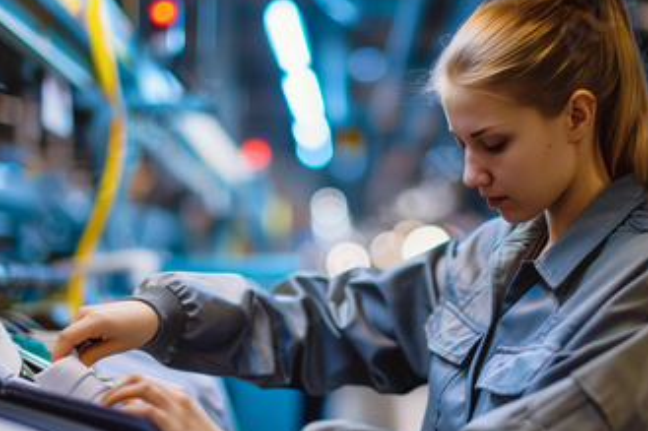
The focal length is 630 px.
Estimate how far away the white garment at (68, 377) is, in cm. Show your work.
Endpoints: (55, 361), (99, 403)
Physical size ~ 7.4 cm
Apparent size = sqrt((99 - 55)**2 + (403 - 361)**2) = 61 px
Distance from the camera = focal length * physical size / apparent size = 630 * 7.4 / 61 = 76.4 cm
